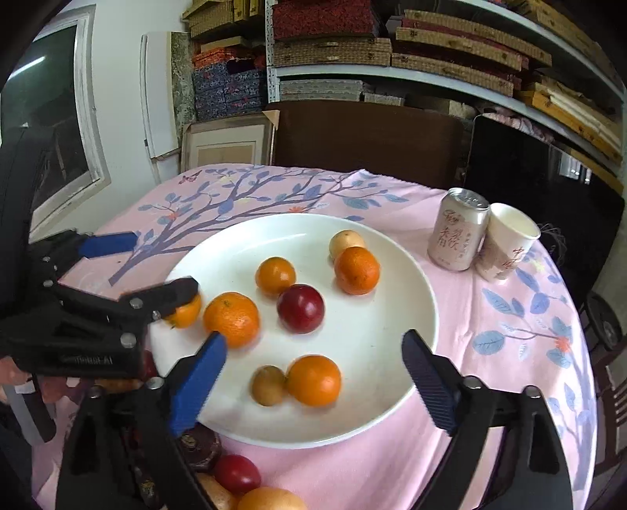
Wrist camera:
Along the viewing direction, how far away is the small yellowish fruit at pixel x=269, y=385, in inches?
Estimated at 5.8 inches.
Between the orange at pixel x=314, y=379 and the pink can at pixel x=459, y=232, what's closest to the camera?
That would be the orange.
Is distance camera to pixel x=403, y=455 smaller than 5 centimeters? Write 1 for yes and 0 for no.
0
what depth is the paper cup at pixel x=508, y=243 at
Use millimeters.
Looks like 205 millimeters.
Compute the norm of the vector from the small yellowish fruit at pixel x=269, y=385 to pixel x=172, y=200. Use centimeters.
roughly 46.1 centimeters
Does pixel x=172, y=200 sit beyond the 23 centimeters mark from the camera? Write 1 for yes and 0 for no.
1
